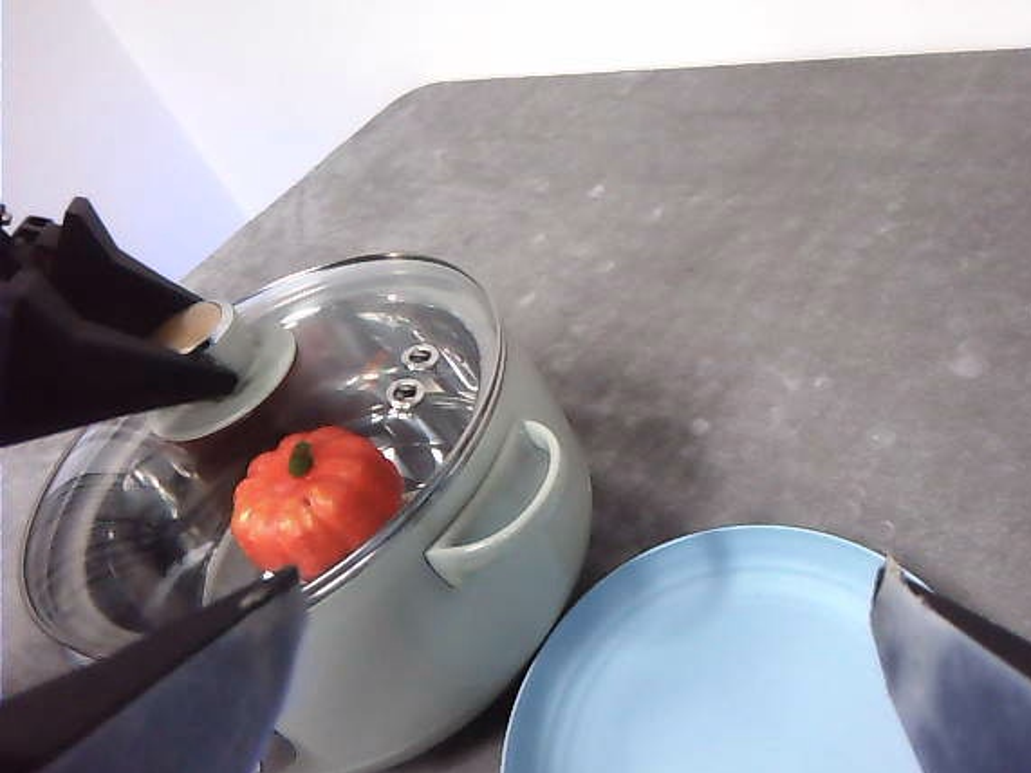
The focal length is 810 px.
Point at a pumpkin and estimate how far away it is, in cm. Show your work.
Position in the image: (316, 501)
Edge pixels: (244, 550), (378, 449)
Apparent size = √((378 - 244)² + (550 - 449)²) = 168 px
Real size ≈ 7.8 cm
Distance = focal length · real size / apparent size = 810 · 7.8 / 168 = 37.6 cm
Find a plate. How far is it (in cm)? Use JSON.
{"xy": [723, 687], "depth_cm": 36.1}
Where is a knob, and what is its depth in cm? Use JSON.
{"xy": [264, 367], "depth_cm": 36.2}
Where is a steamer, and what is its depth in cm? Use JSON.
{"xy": [454, 616], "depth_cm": 33.1}
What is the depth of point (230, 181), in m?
1.425
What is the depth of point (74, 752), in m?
0.077
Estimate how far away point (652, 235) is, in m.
0.621
